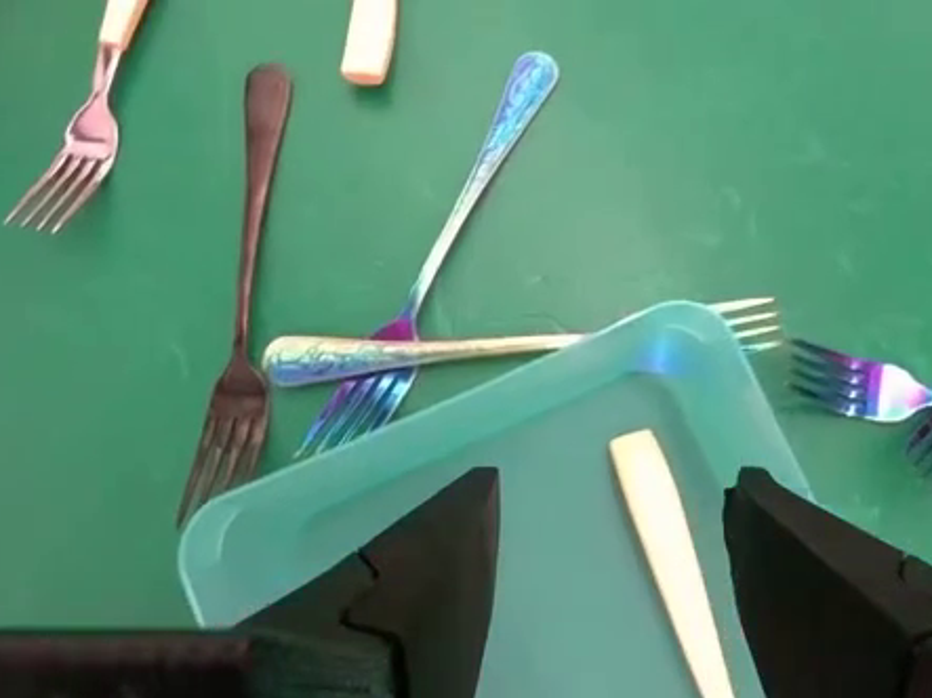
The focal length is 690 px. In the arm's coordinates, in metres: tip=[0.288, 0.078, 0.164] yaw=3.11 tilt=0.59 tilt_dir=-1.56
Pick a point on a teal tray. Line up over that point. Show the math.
Teal tray: at (588, 692)
Spot straight below the gripper: (583, 526)
Offset right in the picture ≈ 0.002 m
Offset up in the picture ≈ -0.060 m
Picture right, in the arm's axes = (cos(yaw), sin(yaw)) = (cos(3.11), sin(3.11)) = (-1.000, 0.032)
Picture up, in the arm's axes = (-sin(yaw), cos(yaw)) = (-0.032, -1.000)
Move = offset right · picture right + offset up · picture up = 0.002 · (-1.000, 0.032) + (-0.060) · (-0.032, -1.000) = (0.000, 0.060) m
New position = tip + move = (0.288, 0.078) + (0.000, 0.060) = (0.288, 0.138) m
Length of the move = √(0.000² + 0.060²) = 0.060 m
Lined up before the move (within 0.02 m)? 0.060 ≥ 0.02, so no
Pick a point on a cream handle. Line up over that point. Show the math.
Cream handle: at (638, 459)
Spot straight below the gripper: (583, 526)
Offset right in the picture ≈ 0.022 m
Offset up in the picture ≈ 0.026 m
Picture right, in the arm's axes = (cos(yaw), sin(yaw)) = (cos(3.11), sin(3.11)) = (-1.000, 0.032)
Picture up, in the arm's axes = (-sin(yaw), cos(yaw)) = (-0.032, -1.000)
Move = offset right · picture right + offset up · picture up = 0.022 · (-1.000, 0.032) + 0.026 · (-0.032, -1.000) = (-0.023, -0.025) m
New position = tip + move = (0.288, 0.078) + (-0.023, -0.025) = (0.265, 0.053) m
Length of the move = √((-0.023)² + (-0.025)²) = 0.034 m
Lined up before the move (within 0.02 m)? 0.034 ≥ 0.02, so no
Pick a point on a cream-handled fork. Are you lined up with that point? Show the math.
Cream-handled fork: at (68, 181)
Spot straight below the gripper: (583, 526)
Offset right in the picture ≈ -0.223 m
Offset up in the picture ≈ 0.147 m
Picture right, in the arm's axes = (cos(yaw), sin(yaw)) = (cos(3.11), sin(3.11)) = (-1.000, 0.032)
Picture up, in the arm's axes = (-sin(yaw), cos(yaw)) = (-0.032, -1.000)
Move = offset right · picture right + offset up · picture up = -0.223 · (-1.000, 0.032) + 0.147 · (-0.032, -1.000) = (0.218, -0.154) m
New position = tip + move = (0.288, 0.078) + (0.218, -0.154) = (0.506, -0.076) m
Length of the move = √(0.218² + (-0.154)²) = 0.267 m
Lined up (within 0.02 m)? 0.267 ≥ 0.02, so no
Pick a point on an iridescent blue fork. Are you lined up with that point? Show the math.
Iridescent blue fork: at (867, 389)
Spot straight below the gripper: (583, 526)
Offset right in the picture ≈ 0.117 m
Offset up in the picture ≈ 0.055 m
Picture right, in the arm's axes = (cos(yaw), sin(yaw)) = (cos(3.11), sin(3.11)) = (-1.000, 0.032)
Picture up, in the arm's axes = (-sin(yaw), cos(yaw)) = (-0.032, -1.000)
Move = offset right · picture right + offset up · picture up = 0.117 · (-1.000, 0.032) + 0.055 · (-0.032, -1.000) = (-0.119, -0.051) m
New position = tip + move = (0.288, 0.078) + (-0.119, -0.051) = (0.169, 0.027) m
Length of the move = √((-0.119)² + (-0.051)²) = 0.129 m
Lined up (within 0.02 m)? 0.129 ≥ 0.02, so no
